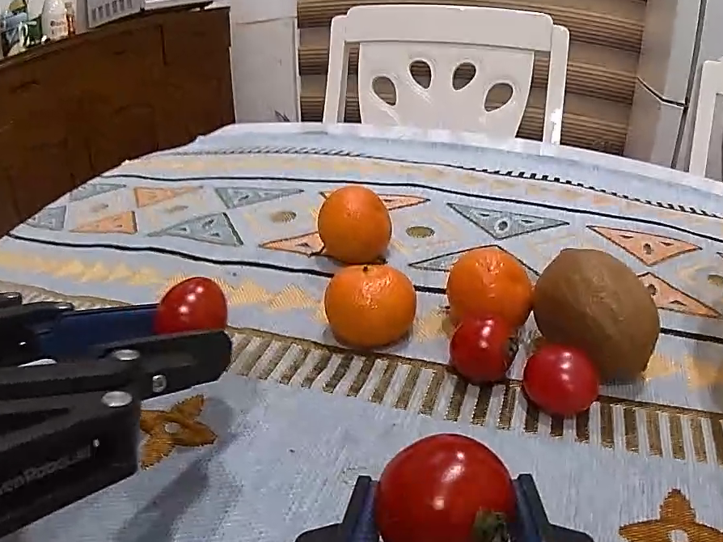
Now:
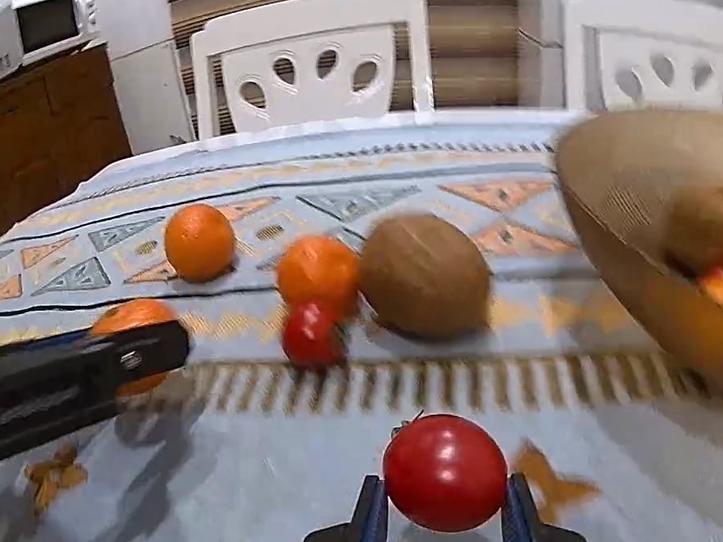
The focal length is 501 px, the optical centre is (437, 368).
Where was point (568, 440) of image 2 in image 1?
[708, 492]
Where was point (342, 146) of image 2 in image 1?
[485, 162]
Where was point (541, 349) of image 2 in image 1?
[688, 404]
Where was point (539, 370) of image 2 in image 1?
[686, 425]
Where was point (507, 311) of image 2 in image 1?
[658, 362]
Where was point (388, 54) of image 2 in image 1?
[525, 80]
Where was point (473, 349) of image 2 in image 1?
[629, 394]
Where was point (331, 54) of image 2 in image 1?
[469, 68]
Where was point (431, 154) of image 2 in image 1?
[577, 191]
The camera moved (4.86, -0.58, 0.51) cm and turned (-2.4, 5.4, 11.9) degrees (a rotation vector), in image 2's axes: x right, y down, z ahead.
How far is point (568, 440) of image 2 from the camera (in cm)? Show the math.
Match in image 1: (708, 492)
Lens distortion: too large to triangulate
Depth by eye ~ 17.4 cm
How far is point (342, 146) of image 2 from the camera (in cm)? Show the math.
Match in image 1: (485, 162)
Lens distortion: too large to triangulate
Depth by eye ~ 42.8 cm
